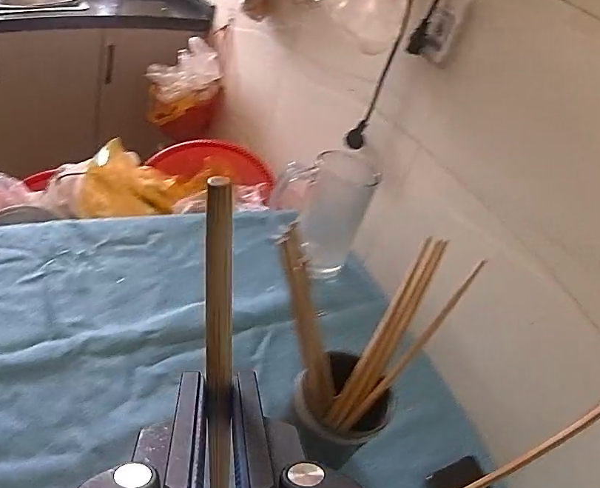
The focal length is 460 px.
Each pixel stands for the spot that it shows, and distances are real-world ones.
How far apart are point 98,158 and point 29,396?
573 mm

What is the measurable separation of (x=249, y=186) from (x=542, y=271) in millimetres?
648

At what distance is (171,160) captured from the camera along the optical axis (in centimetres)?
98.9

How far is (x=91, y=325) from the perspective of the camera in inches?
16.86

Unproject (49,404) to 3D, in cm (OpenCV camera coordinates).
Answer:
(-22.1, 14.5, 34.5)

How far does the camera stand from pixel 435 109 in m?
0.653

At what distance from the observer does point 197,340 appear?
1.512 feet

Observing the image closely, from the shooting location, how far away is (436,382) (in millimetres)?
524

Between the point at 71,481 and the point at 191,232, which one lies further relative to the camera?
the point at 191,232

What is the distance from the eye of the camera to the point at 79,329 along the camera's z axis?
16.53 inches

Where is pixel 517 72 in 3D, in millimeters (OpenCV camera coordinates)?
(293, -222, 521)

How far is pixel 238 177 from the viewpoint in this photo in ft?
3.289

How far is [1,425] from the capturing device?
0.309 m

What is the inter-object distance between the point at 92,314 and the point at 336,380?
0.261m

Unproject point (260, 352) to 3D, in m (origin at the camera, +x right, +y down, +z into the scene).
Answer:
(-0.040, 0.116, 0.475)

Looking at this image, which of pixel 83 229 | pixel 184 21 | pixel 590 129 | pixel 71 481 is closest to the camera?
pixel 71 481

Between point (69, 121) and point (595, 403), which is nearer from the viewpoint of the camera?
point (595, 403)

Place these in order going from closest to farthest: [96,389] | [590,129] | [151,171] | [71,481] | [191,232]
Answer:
[71,481]
[96,389]
[590,129]
[191,232]
[151,171]

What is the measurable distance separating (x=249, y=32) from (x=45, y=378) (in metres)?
1.026

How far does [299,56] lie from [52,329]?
77.1 centimetres

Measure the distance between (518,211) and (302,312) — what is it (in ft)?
1.271

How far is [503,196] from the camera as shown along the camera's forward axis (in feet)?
1.871

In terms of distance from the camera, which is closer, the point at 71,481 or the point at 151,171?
the point at 71,481
